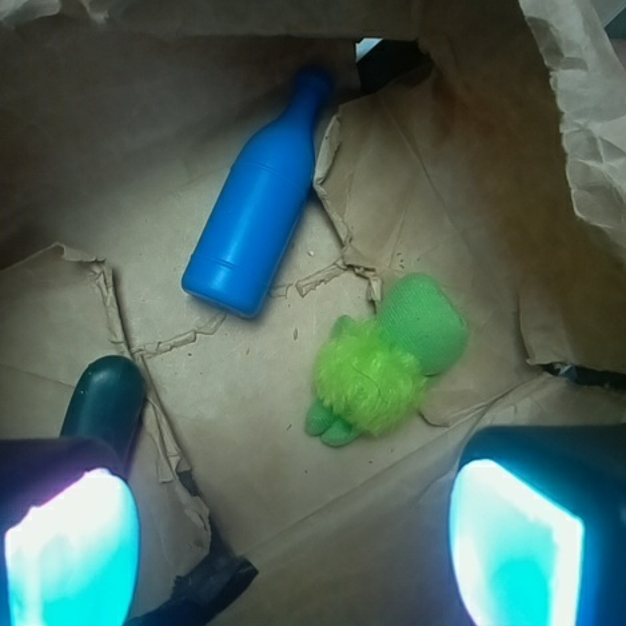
[request] Tell me the width of the blue bottle in the real world. (in metres) Round it. Number only.
[reply] 0.03
